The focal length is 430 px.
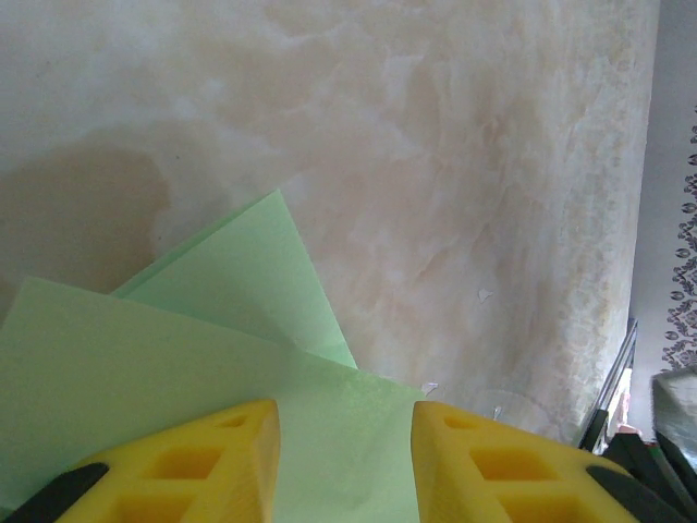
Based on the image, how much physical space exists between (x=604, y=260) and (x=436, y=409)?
14.73 inches

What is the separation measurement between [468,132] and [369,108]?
0.059 m

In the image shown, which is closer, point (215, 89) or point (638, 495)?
point (638, 495)

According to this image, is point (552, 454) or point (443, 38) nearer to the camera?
point (552, 454)

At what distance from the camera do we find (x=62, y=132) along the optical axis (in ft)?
0.205

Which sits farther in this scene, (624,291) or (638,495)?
(624,291)

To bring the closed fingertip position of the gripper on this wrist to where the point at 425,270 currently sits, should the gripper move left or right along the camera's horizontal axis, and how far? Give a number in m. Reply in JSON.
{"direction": "right", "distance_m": 0.028}

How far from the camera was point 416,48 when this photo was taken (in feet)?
0.415

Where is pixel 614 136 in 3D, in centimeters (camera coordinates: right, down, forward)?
(22.9, -10.7, 35.5)

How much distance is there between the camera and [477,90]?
0.521 feet

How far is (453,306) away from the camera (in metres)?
0.166

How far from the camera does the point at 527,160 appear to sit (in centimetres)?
20.7

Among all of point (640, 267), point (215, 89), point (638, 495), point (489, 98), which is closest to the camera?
point (638, 495)

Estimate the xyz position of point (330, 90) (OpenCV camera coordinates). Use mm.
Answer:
(-3, -42, 102)

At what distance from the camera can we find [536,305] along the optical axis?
246 millimetres

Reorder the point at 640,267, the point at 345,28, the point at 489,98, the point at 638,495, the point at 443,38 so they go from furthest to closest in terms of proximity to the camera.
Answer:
1. the point at 640,267
2. the point at 489,98
3. the point at 443,38
4. the point at 345,28
5. the point at 638,495

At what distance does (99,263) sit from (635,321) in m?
0.715

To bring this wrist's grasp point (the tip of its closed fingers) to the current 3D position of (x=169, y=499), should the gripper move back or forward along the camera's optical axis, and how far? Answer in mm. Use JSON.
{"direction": "back", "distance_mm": 35}

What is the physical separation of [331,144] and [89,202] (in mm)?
57

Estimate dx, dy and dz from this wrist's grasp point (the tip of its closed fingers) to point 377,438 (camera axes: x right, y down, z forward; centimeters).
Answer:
(0.9, 1.3, 2.3)

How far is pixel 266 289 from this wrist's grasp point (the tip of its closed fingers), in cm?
3.4

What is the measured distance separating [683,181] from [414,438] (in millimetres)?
613

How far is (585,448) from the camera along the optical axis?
414 mm

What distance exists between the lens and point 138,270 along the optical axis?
7.3cm

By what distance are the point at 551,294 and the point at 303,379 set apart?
0.221 meters

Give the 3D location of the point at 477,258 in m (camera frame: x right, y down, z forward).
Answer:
(0.056, -0.003, 0.177)

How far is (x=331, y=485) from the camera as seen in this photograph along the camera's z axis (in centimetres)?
10.8
